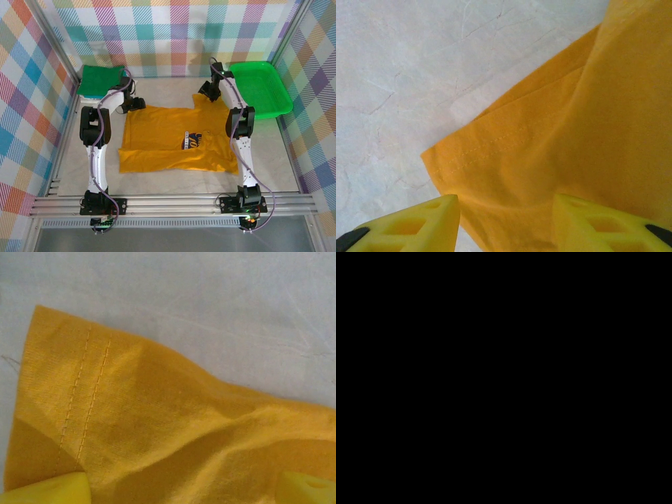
In the pointing direction, the distance still to close between the jaws and the mustard t-shirt seen at x=191, y=446 is 1.2 cm.
The up/down offset of the mustard t-shirt seen at x=191, y=446 from the tool axis, in the gripper's own frame, is 0.8 cm up.
